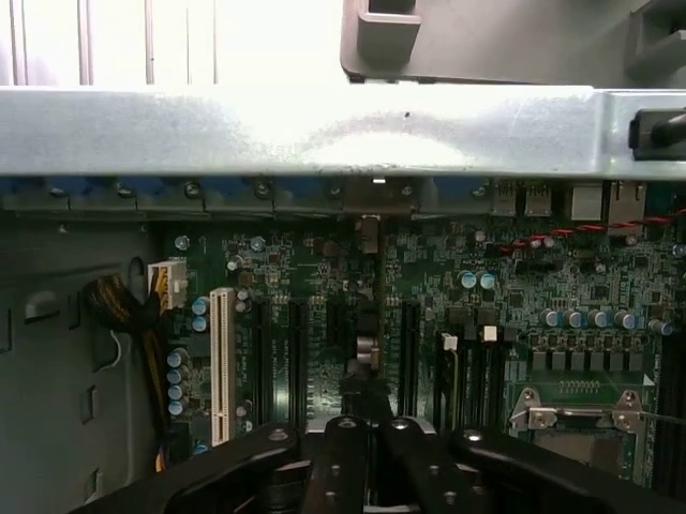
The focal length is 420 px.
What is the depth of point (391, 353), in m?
0.23
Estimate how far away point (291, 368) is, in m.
0.23
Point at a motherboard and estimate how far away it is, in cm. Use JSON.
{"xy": [522, 326], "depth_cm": 23.0}
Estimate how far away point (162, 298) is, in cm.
20.5
